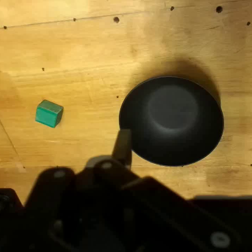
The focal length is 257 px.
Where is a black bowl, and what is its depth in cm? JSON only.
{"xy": [172, 149], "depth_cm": 50.5}
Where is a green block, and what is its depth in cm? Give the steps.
Position in the image: (49, 113)
Edge pixels: (44, 124), (53, 102)
Size in the image = sqrt((53 - 44)^2 + (124 - 102)^2) = 24 px
True size: about 4.8 cm
Distance = focal length * true size / size in the image = 257 * 4.8 / 24 = 51.4 cm
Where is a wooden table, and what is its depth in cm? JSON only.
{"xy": [84, 84], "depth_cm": 49.7}
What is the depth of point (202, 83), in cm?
46.1
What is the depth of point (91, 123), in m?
0.54
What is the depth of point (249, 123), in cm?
48.5
